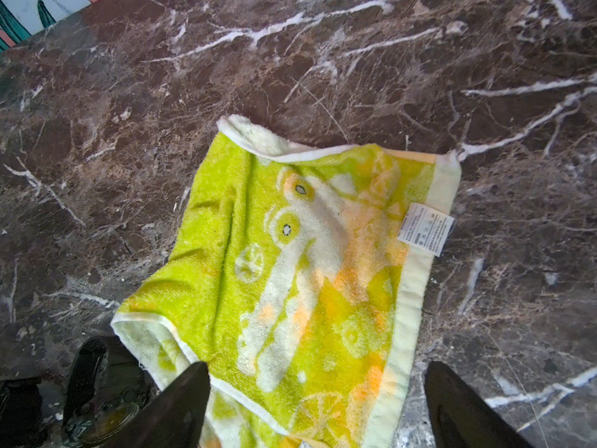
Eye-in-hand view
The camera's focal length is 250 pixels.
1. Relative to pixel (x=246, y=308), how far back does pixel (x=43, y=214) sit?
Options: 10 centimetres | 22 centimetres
10 centimetres
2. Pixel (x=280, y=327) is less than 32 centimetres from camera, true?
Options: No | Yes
Yes
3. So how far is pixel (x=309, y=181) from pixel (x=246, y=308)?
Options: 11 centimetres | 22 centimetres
11 centimetres
